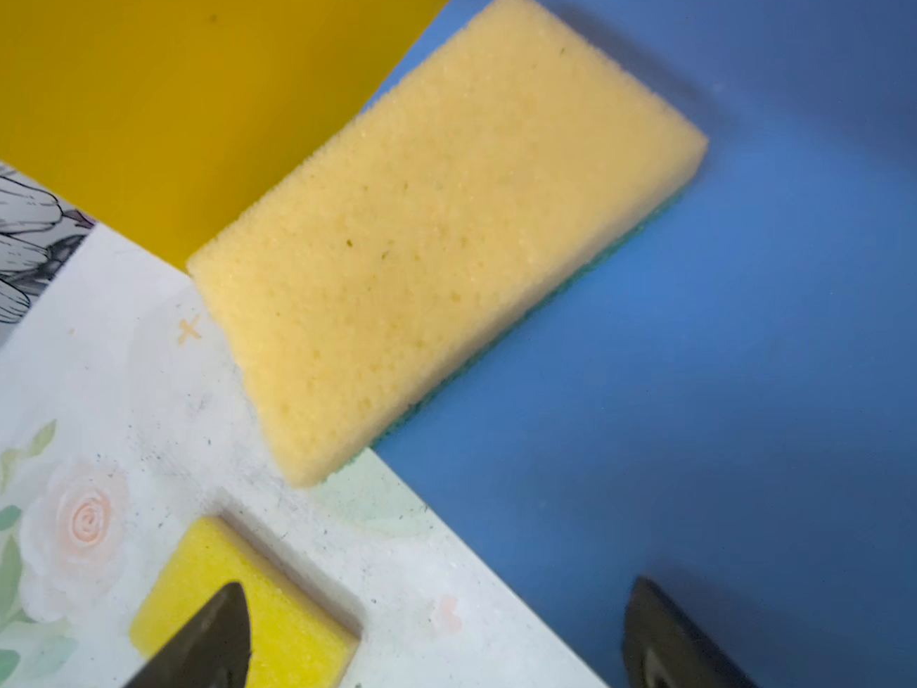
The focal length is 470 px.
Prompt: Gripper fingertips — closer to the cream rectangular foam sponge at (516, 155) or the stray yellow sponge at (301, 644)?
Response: The closer one is the cream rectangular foam sponge.

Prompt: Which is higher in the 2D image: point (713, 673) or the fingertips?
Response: The fingertips are higher in the 2D image.

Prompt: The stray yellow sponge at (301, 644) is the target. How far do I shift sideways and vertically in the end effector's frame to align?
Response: Aligning the claw with the stray yellow sponge at (301, 644) in the gripper's own frame takes 65 mm to the left and 146 mm down.

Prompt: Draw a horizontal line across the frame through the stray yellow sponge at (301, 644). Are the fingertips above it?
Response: Yes.

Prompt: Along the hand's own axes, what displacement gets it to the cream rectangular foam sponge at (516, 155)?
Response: It's 21 mm to the right, 73 mm up and 60 mm forward in the gripper's frame.

